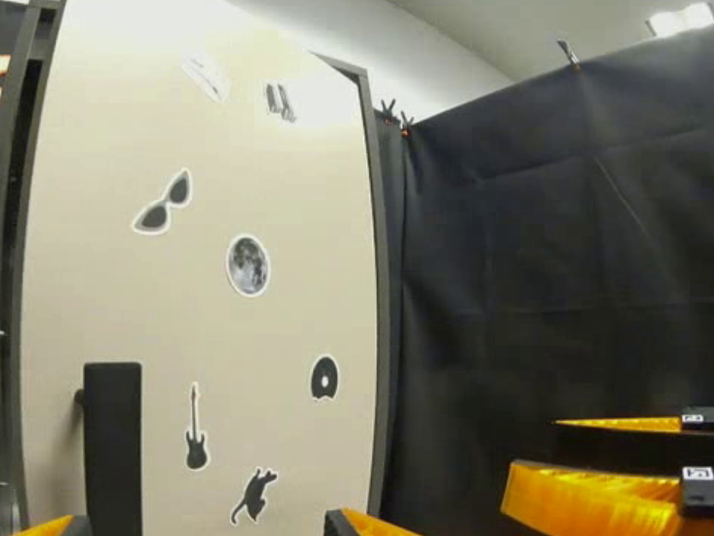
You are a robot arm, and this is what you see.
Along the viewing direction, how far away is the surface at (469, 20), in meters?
Approximately 2.21 m.
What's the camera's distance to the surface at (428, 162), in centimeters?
Approximately 150 cm.
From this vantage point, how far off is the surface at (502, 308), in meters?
Approximately 1.27 m.
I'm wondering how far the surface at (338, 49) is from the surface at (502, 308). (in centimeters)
Approximately 115 cm.
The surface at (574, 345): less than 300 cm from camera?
Yes.
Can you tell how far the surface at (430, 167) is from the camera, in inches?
Approximately 59 in.
